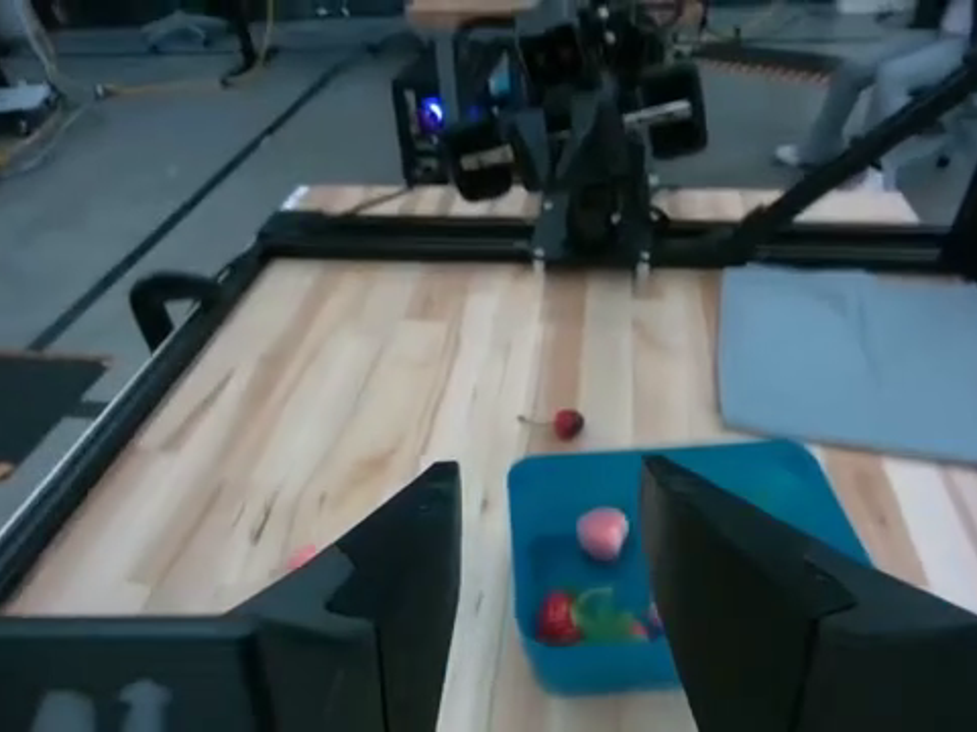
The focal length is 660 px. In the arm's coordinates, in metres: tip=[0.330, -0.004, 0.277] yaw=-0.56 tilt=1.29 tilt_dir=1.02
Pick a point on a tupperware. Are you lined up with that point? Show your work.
Tupperware: pixel (627, 592)
Where the gripper would land if lowered vertically: below the image
Gap right in the image ≈ 0.068 m
Gap up in the image ≈ 0.172 m
Image right, in the arm's axes = (cos(yaw), sin(yaw)) = (cos(-0.56), sin(-0.56)) = (0.847, -0.531)
Image up, in the arm's axes = (-sin(yaw), cos(yaw)) = (0.531, 0.847)
Move = gap right × image right + gap up × image up = 0.068 × (0.847, -0.531) + 0.172 × (0.531, 0.847) = (0.149, 0.110) m
Target = tip + move = (0.330, -0.004) + (0.149, 0.110) = (0.479, 0.106) m
Length of the move = √(0.149² + 0.110²) = 0.185 m
Lined up (within 0.02 m)? 0.185 ≥ 0.02, so no
